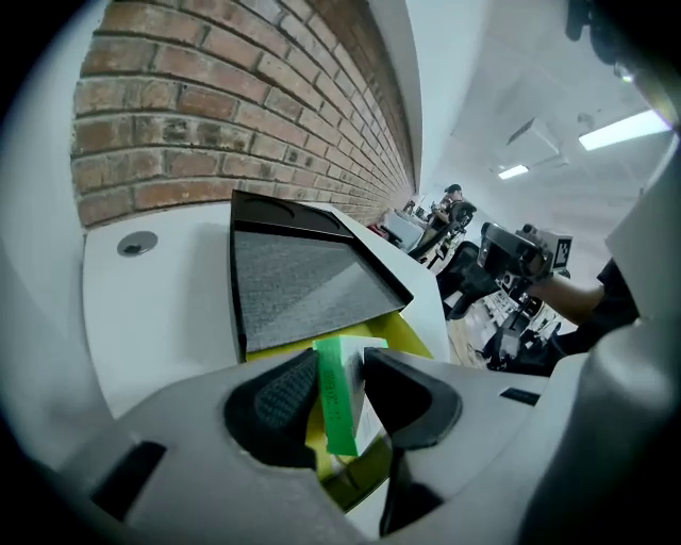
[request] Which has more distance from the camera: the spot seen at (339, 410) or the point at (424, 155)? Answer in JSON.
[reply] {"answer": "point at (424, 155)"}
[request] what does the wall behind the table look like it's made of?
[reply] it looks like it's made of reddish bricks with mortar between them.
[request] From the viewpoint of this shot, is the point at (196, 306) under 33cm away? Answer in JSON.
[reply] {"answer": true}
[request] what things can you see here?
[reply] gripper, small box, black tray, table, wall, people, ceiling lights
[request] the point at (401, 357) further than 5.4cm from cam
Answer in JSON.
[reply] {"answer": true}
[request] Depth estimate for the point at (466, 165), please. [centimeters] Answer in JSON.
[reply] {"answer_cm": 279.5}
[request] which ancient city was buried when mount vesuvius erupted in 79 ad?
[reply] pompeii was buried by the eruption, along with nearby towns like herculaneum.
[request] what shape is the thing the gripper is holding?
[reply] it's a rectangular box shape.
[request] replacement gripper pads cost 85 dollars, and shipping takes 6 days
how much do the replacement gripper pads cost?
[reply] 85 dollars
